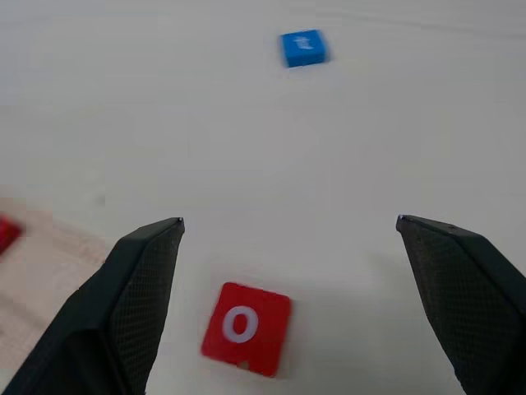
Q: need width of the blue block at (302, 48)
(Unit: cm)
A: 3.2 cm
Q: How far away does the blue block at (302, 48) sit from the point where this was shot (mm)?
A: 230 mm
